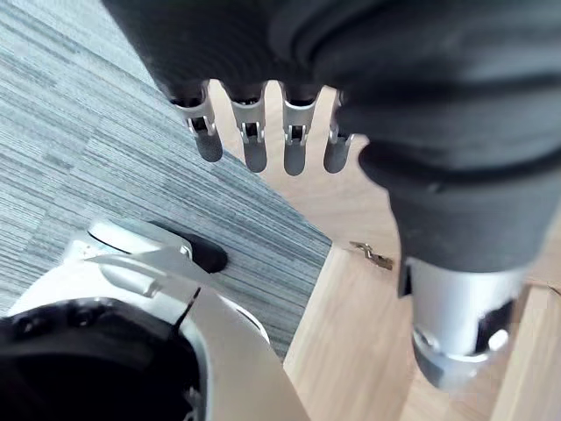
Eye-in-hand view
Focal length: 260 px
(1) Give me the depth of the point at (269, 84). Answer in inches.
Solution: 11.5 in
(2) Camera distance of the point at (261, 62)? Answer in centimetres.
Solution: 6.0 cm
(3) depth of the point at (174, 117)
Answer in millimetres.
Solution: 575 mm
